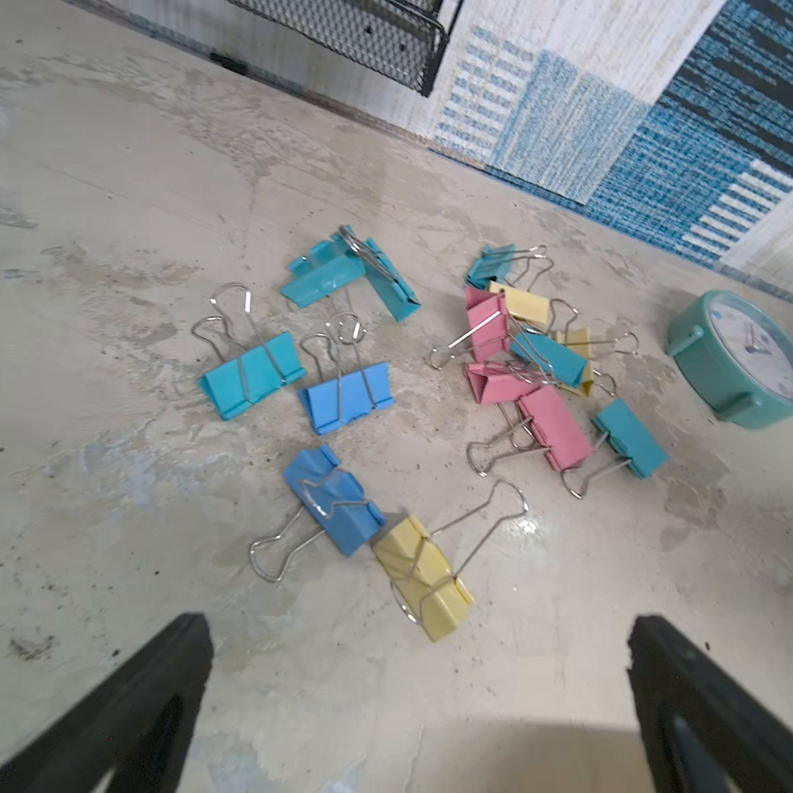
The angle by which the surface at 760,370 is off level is 5°.
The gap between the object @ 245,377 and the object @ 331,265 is 1.0 in.
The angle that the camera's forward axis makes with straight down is 37°.
